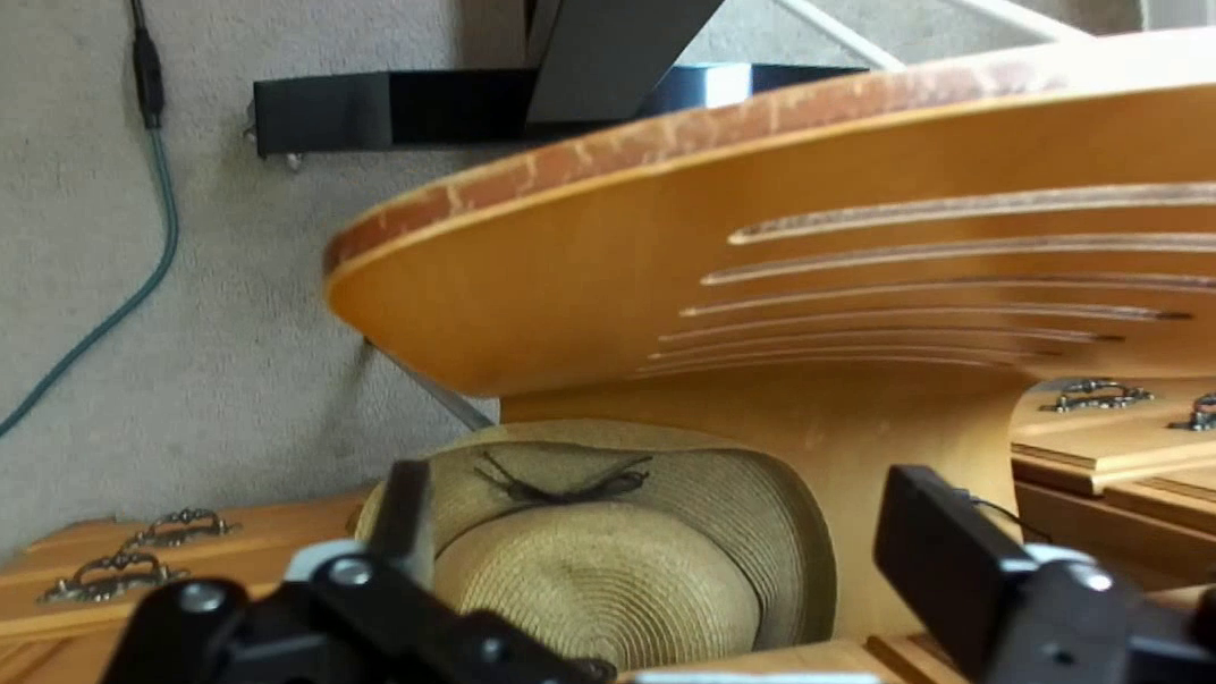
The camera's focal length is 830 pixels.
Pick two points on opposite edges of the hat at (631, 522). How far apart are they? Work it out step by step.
Actual size ≈ 15.6 cm
Endpoints: (614, 665), (643, 425)
Size in the image = √((643 − 614)² + (665 − 425)²) = 242 px
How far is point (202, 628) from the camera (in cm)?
10.2
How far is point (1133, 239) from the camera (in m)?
0.242
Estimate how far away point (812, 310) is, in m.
0.319
